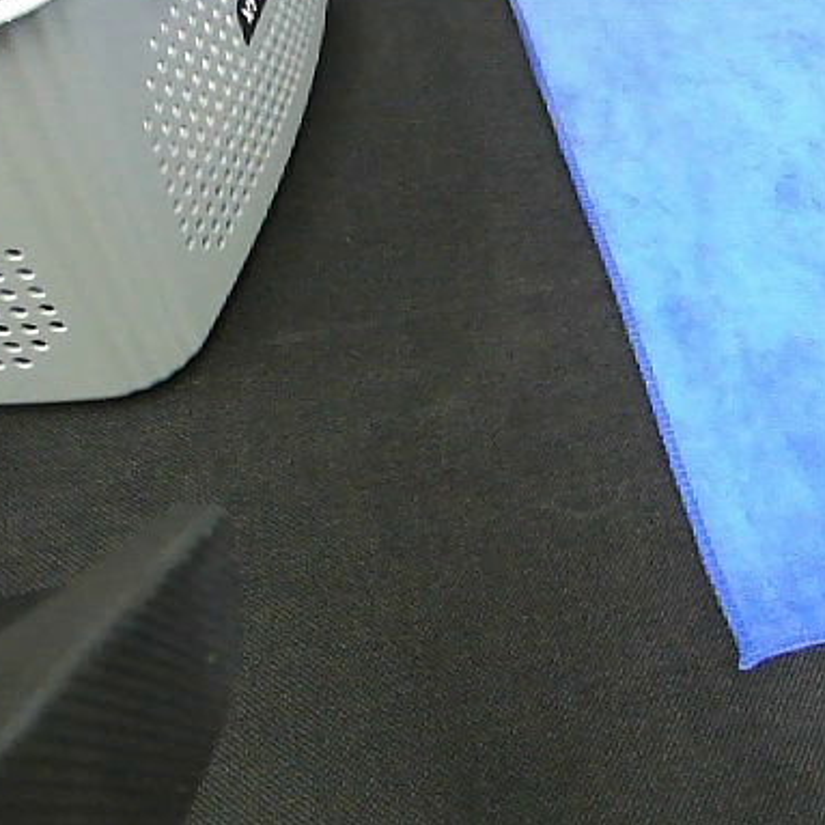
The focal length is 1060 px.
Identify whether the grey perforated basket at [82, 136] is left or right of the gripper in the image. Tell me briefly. The grey perforated basket lies to the gripper's left.
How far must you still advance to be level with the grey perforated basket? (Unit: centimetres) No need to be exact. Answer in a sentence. The approach-axis offset between the TCP and the grey perforated basket is 24 centimeters.
